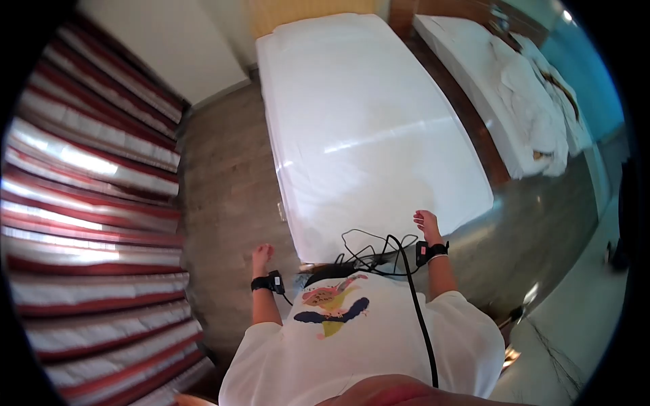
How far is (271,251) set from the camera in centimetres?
66.3

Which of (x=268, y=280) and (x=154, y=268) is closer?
(x=268, y=280)

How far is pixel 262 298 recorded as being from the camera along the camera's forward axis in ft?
1.66

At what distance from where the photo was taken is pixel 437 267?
18.57 inches

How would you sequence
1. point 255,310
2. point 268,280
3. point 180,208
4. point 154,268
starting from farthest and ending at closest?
point 180,208 > point 154,268 > point 268,280 > point 255,310

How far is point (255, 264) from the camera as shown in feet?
1.96

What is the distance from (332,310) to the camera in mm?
302

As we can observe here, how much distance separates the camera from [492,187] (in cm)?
138.7

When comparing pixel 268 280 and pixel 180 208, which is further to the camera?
pixel 180 208

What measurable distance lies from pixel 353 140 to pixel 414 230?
1.812ft

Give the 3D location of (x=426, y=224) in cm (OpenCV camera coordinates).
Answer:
(32.9, 4.2, 57.6)

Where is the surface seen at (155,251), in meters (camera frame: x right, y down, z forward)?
(-1.105, 0.279, 1.060)

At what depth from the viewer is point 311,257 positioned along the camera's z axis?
3.311 feet

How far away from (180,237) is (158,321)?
0.73 metres

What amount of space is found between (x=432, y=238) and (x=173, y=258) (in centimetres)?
161.4

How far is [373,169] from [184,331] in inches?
65.26

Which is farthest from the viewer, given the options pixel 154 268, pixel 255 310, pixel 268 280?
pixel 154 268

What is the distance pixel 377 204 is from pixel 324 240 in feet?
1.00

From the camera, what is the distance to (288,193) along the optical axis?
1059mm

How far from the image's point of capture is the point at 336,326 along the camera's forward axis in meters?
0.26

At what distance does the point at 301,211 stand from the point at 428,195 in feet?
2.15

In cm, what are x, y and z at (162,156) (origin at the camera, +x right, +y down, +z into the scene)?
(-124.1, -43.1, 126.0)
